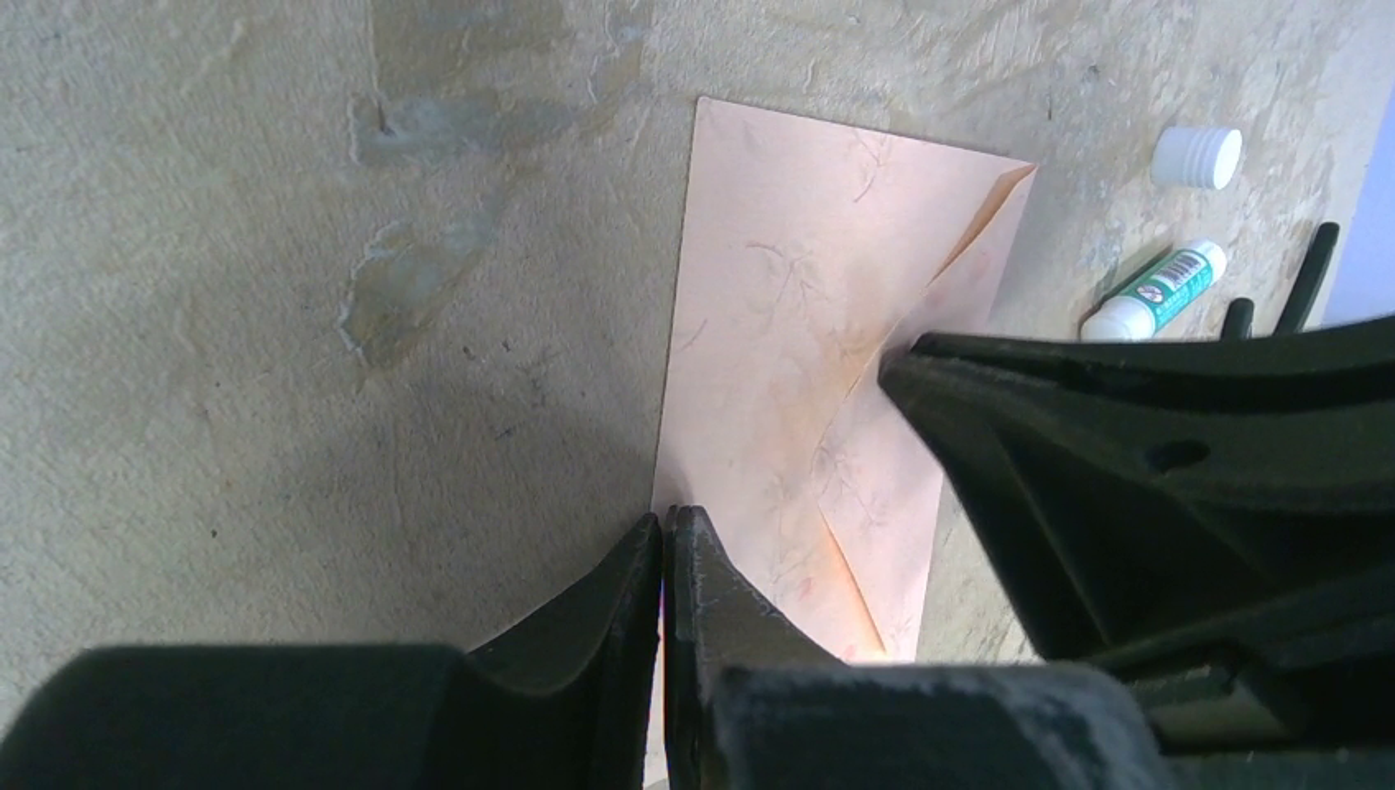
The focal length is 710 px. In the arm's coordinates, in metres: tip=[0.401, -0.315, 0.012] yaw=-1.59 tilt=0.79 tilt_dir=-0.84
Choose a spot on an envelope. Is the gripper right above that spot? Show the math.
Envelope: pixel (849, 223)
Where the gripper would land: (661, 510)
Offset right in the image ≈ 0.050 m
Offset up in the image ≈ 0.058 m
Image right, in the arm's axes = (cos(yaw), sin(yaw)) = (cos(-1.59), sin(-1.59)) = (-0.019, -1.000)
Image up, in the arm's axes = (-sin(yaw), cos(yaw)) = (1.000, -0.019)
Move = offset right · image right + offset up · image up = 0.050 · (-0.019, -1.000) + 0.058 · (1.000, -0.019) = (0.057, -0.051) m
Target = tip + move = (0.401, -0.315) + (0.057, -0.051) = (0.458, -0.366) m
Length of the move = √(0.057² + (-0.051)²) = 0.076 m
Lined up (within 0.02 m)? 0.076 ≥ 0.02, so no
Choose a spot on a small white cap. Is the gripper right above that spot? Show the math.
Small white cap: pixel (1198, 148)
Where the gripper would land: (661, 510)
Offset right in the image ≈ 0.210 m
Offset up in the image ≈ 0.077 m
Image right, in the arm's axes = (cos(yaw), sin(yaw)) = (cos(-1.59), sin(-1.59)) = (-0.019, -1.000)
Image up, in the arm's axes = (-sin(yaw), cos(yaw)) = (1.000, -0.019)
Move = offset right · image right + offset up · image up = 0.210 · (-0.019, -1.000) + 0.077 · (1.000, -0.019) = (0.073, -0.211) m
Target = tip + move = (0.401, -0.315) + (0.073, -0.211) = (0.474, -0.526) m
Length of the move = √(0.073² + (-0.211)²) = 0.223 m
Lined up (within 0.02 m)? 0.223 ≥ 0.02, so no
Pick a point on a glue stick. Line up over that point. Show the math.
Glue stick: pixel (1165, 288)
Where the gripper would land: (661, 510)
Offset right in the image ≈ 0.210 m
Offset up in the image ≈ 0.029 m
Image right, in the arm's axes = (cos(yaw), sin(yaw)) = (cos(-1.59), sin(-1.59)) = (-0.019, -1.000)
Image up, in the arm's axes = (-sin(yaw), cos(yaw)) = (1.000, -0.019)
Move = offset right · image right + offset up · image up = 0.210 · (-0.019, -1.000) + 0.029 · (1.000, -0.019) = (0.025, -0.211) m
Target = tip + move = (0.401, -0.315) + (0.025, -0.211) = (0.426, -0.526) m
Length of the move = √(0.025² + (-0.211)²) = 0.212 m
Lined up to begin with (within 0.02 m)? 0.212 ≥ 0.02, so no
